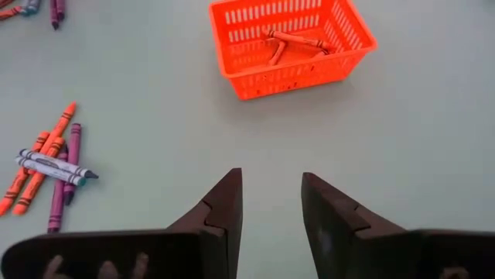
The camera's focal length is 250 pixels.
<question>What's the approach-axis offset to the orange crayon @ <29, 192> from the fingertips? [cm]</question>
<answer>11.5 centimetres.</answer>
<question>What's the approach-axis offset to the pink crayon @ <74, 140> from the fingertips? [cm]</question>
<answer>15.6 centimetres.</answer>
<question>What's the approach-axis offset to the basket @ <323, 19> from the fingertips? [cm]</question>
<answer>25.3 centimetres.</answer>
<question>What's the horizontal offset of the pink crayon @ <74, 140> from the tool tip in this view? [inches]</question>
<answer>7.9 inches to the left.</answer>
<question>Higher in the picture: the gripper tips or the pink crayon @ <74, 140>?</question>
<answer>The pink crayon @ <74, 140>.</answer>
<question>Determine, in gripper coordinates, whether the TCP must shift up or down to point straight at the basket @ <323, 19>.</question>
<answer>Up.</answer>
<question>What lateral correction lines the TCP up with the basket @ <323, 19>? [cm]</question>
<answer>8.3 centimetres to the right.</answer>
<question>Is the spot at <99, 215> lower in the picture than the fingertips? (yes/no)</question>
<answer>Yes.</answer>
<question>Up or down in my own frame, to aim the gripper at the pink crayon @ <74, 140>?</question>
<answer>Down.</answer>
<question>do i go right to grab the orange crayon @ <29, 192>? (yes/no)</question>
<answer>No.</answer>
